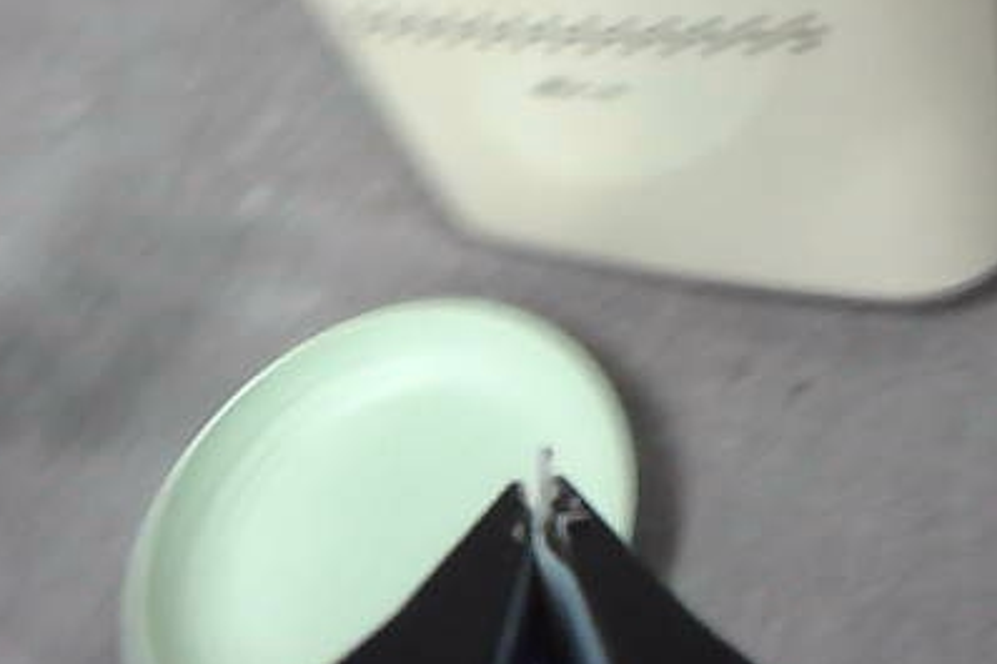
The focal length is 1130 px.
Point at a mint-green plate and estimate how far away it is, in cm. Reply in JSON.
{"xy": [334, 482], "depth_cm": 45.7}
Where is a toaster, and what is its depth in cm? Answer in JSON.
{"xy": [780, 68], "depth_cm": 33.0}
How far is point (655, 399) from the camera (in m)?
0.433
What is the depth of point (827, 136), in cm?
34.7
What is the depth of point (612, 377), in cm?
44.8
